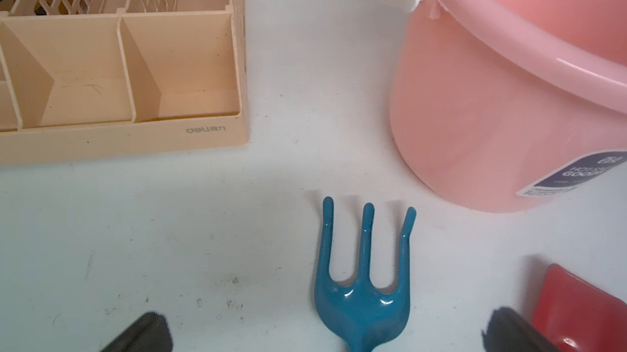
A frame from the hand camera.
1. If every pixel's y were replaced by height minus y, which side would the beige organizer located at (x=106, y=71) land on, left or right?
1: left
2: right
1
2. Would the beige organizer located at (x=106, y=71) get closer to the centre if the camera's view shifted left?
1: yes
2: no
1
